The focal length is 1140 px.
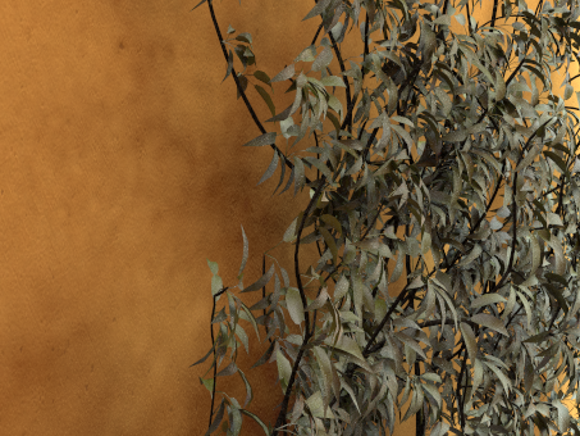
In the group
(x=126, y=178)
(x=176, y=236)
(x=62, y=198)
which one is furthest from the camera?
(x=176, y=236)

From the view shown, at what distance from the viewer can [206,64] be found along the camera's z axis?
2160mm

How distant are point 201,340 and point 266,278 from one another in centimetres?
40

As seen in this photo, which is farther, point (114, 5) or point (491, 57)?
point (491, 57)

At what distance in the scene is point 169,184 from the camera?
82.3 inches

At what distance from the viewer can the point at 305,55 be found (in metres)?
1.87

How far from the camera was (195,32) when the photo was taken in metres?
2.12

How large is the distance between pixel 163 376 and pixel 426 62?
0.81 metres

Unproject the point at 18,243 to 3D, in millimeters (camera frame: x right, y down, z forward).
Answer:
(-430, 40, 1777)

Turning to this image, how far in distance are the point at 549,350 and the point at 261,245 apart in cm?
61

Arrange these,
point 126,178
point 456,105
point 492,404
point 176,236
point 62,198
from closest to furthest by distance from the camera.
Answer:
point 62,198 → point 126,178 → point 176,236 → point 492,404 → point 456,105

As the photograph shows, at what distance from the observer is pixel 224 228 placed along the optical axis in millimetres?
2248

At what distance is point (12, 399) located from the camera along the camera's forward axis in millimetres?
1793

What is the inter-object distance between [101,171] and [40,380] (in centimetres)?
36

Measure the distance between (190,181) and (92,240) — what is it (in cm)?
28

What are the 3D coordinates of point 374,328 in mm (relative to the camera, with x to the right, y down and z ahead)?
(164, 216, 2281)

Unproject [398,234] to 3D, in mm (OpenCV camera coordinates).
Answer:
(269, 38, 2876)

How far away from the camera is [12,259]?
5.80ft

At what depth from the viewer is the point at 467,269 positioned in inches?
101

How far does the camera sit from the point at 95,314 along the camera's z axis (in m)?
1.94

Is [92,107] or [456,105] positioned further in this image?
[456,105]

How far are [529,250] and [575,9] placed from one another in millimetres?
647

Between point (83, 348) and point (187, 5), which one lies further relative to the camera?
point (187, 5)
